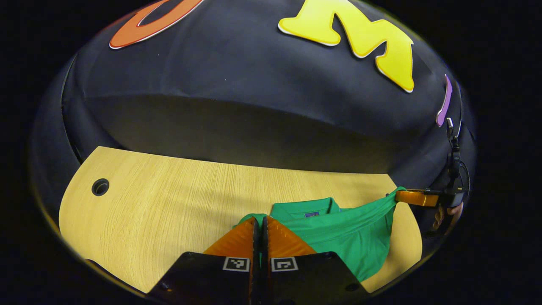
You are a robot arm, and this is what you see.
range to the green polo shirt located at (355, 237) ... 19 centimetres
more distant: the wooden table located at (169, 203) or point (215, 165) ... point (215, 165)
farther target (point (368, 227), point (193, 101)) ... point (368, 227)
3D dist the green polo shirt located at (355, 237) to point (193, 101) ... 42 centimetres
